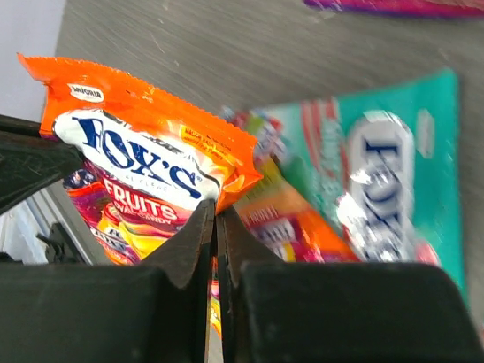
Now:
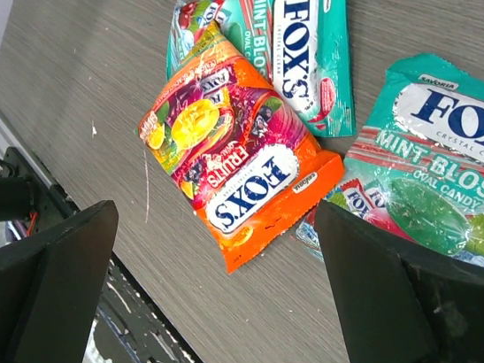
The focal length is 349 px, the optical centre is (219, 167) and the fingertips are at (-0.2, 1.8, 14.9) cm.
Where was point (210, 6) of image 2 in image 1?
[264, 127]
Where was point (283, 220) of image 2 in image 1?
out of view
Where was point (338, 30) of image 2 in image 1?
[444, 187]
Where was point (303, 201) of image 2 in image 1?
out of view
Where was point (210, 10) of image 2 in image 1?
[264, 133]
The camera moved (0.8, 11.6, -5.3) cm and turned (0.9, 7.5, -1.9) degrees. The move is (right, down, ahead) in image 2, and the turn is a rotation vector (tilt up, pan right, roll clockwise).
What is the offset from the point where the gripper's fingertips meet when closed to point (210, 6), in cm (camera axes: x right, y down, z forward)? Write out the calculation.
In image 1: (264, 127)
Lens distortion: small
Corrected for the turn = (264, 127) rotated by (-0.9, -7.5, 1.9) degrees = (219, 134)
Shift in y = 134 - 6 = 128 px
Pixels from centre = 134 - 167 = -33 px
Depth = (focal length × move down - pixels from centre × move ahead) / shift = (349 × 11.6 - (-33) × (-5.3)) / 128 = (4048.4 - 174.9) / 128 = 3873.5 / 128 = 30.3 cm
Right of the camera = (x - centre x) × depth / focal length = (210 - 219) × 30.3 / 349 = -0.8 cm
Down from the camera = (y - centre y) × depth / focal length = (6 - 167) × 30.3 / 349 = -14.0 cm
Offset = (right, down, depth) - fingertips = (-0.8, -14.0, 30.3) - (-0.2, 1.8, 14.9) = (-0.6, -15.8, 15.4) cm
Between the fingers? no
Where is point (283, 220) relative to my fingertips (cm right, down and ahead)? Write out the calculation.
In image 1: out of view, so can't triangulate
Depth ≈ 27.3 cm
Right of the camera = (x - centre x) × depth / focal length = (283 - 219) × 27.3 / 349 = 5.0 cm
Down from the camera = (y - centre y) × depth / focal length = (220 - 167) × 27.3 / 349 = 4.1 cm
Offset = (right, down, depth) - fingertips = (5.0, 4.1, 27.3) - (-0.2, 1.8, 14.9) = (5.2, 2.3, 12.4) cm
Between the fingers? no
